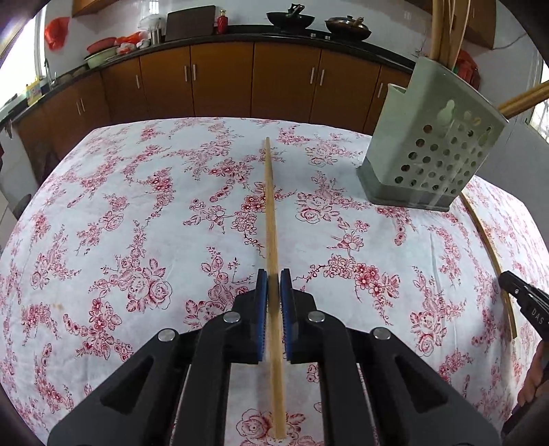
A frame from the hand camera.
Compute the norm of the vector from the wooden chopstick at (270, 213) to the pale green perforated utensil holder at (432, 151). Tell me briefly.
Somewhere around 15.0 cm.
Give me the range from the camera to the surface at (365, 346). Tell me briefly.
It's 6.4 cm away.
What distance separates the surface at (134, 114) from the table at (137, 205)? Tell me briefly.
Around 153.8 cm.
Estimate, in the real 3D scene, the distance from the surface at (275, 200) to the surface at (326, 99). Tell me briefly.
roughly 123.9 cm
